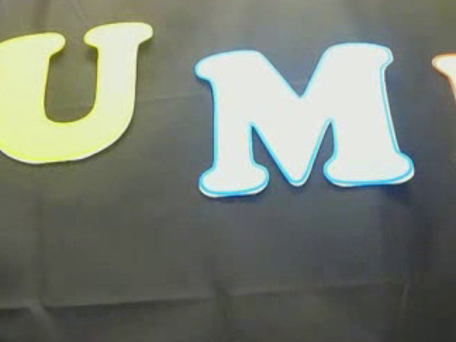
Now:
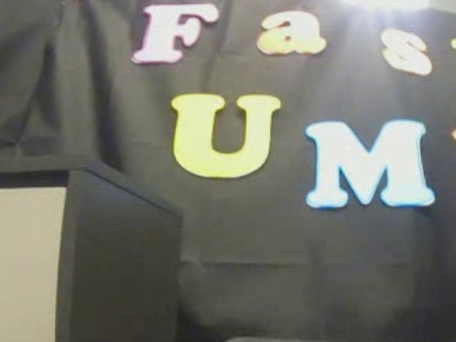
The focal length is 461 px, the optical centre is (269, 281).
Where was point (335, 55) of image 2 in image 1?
out of view
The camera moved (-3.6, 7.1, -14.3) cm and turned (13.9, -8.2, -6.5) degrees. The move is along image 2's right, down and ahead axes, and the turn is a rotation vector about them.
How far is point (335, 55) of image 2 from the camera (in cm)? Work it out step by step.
Same point in image 1: out of view, so can't triangulate
Depth ≈ 93.0 cm
